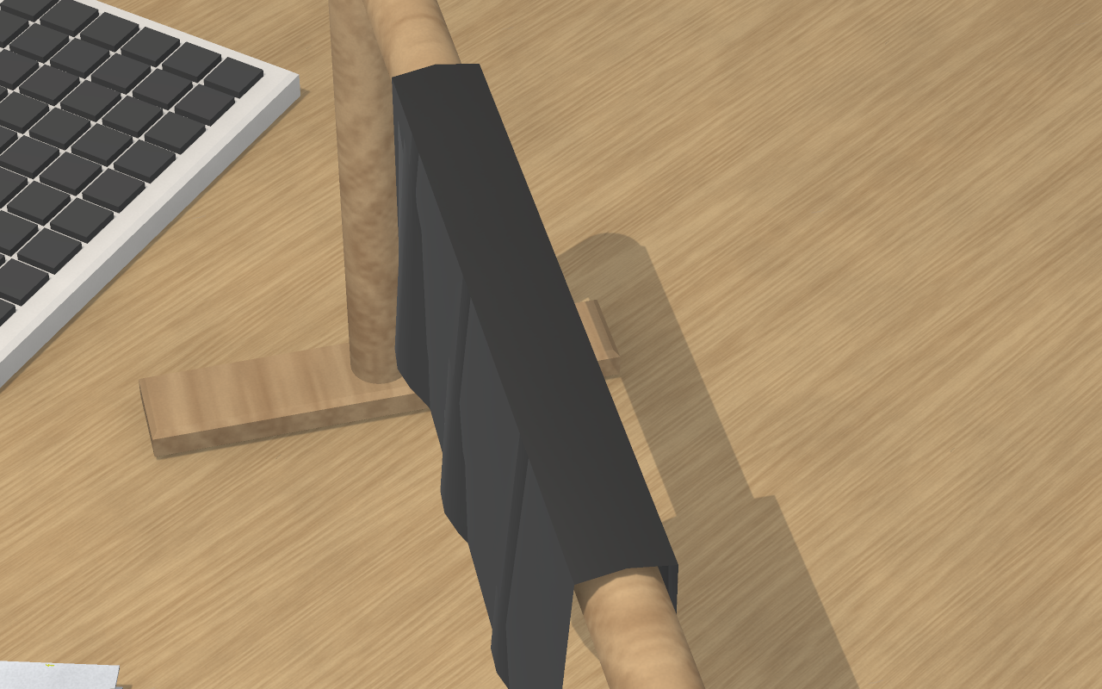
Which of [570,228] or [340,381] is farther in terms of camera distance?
[570,228]

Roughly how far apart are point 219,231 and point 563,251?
0.12m

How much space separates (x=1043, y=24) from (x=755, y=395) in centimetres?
24.4

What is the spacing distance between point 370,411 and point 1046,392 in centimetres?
22.9

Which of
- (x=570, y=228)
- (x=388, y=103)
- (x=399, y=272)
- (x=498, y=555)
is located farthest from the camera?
(x=570, y=228)

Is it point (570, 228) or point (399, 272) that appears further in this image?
point (570, 228)

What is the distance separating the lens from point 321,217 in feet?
3.56

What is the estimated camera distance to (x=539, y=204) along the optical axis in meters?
1.09

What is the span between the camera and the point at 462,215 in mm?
751

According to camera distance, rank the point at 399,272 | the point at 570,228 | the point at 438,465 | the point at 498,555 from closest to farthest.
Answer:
the point at 498,555, the point at 399,272, the point at 438,465, the point at 570,228

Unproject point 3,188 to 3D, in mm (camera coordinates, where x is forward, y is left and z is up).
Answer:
(1070, 196, 56)

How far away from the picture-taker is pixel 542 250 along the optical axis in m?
0.74

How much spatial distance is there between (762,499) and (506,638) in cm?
25.8

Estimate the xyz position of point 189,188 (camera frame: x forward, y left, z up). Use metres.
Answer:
(1.083, 0.131, 0.057)

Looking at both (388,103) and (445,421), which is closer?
(445,421)

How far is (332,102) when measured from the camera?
1.13m

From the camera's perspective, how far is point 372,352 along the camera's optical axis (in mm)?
993

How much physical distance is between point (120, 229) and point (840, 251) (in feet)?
0.84

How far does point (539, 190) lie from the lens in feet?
3.60

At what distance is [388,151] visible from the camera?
0.94m

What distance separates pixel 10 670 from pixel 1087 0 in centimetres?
52.0

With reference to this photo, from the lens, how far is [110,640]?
0.94 m

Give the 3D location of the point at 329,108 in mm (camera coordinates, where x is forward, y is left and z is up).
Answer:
(1131, 84, 89)
